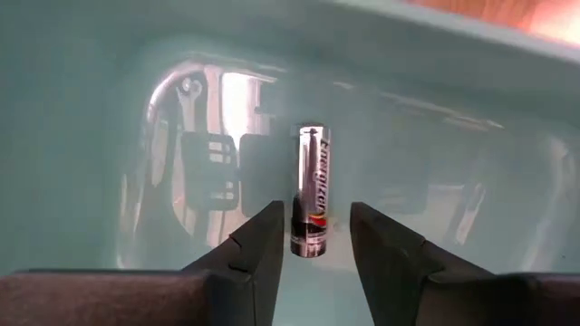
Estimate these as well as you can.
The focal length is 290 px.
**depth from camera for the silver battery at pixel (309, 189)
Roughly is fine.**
11 cm

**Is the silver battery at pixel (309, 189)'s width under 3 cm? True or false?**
True

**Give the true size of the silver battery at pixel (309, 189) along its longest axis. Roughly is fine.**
5 cm

